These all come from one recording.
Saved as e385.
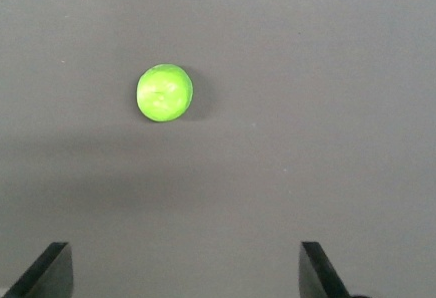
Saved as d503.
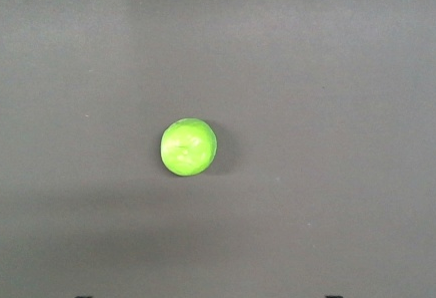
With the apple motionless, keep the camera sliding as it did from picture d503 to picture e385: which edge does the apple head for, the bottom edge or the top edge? the top edge
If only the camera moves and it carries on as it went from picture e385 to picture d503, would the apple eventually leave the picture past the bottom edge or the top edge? the bottom edge
